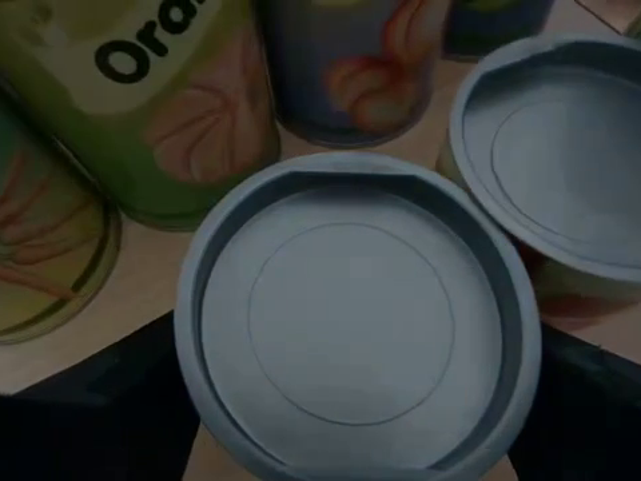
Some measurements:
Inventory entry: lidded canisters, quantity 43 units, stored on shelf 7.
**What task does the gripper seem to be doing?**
Grasping a grey-lidded container

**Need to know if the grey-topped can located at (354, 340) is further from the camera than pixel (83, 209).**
no

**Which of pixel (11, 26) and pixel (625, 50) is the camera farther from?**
pixel (625, 50)

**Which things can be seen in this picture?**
There are several printed cylindrical containers, some with grey lids, a pale tabletop and two dark gripper fingers.

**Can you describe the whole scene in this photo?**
Several colourful cylindrical containers stand on a pale brownish surface in dim light. One with a plain grey lid is at the front centre, with dark gripper fingers on either side of it. Another grey-lidded one is to its right, and others with printed sides are behind it and to the left.

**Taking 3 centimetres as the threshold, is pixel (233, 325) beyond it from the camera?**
yes

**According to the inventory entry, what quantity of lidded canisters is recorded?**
The recorded quantity is 43 units.

